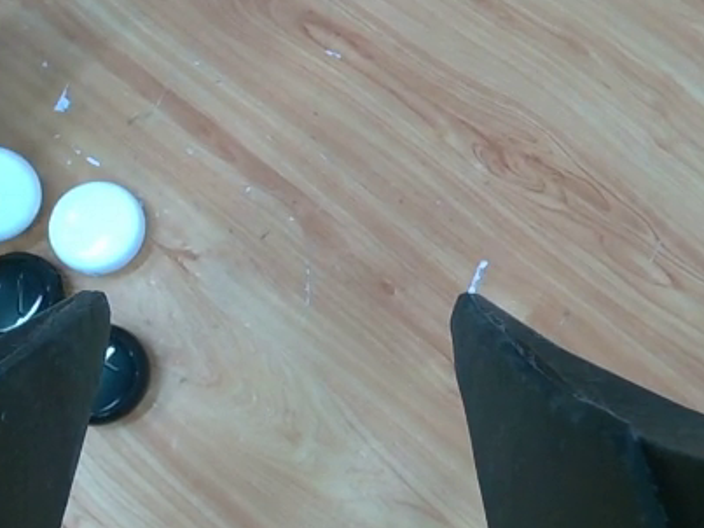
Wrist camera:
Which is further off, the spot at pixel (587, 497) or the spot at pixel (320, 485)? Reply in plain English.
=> Of the two, the spot at pixel (587, 497) and the spot at pixel (320, 485), the farther is the spot at pixel (320, 485).
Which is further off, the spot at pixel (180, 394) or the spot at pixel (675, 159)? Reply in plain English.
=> Of the two, the spot at pixel (180, 394) and the spot at pixel (675, 159), the farther is the spot at pixel (675, 159).
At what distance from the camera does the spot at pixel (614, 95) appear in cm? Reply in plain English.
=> In this image, the depth of the spot at pixel (614, 95) is roughly 40.6 centimeters.
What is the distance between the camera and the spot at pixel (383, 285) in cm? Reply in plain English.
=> The camera is separated from the spot at pixel (383, 285) by 36.5 centimeters.
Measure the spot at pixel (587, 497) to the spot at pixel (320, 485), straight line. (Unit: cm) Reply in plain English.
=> The real-world distance between the spot at pixel (587, 497) and the spot at pixel (320, 485) is approximately 26.8 centimeters.
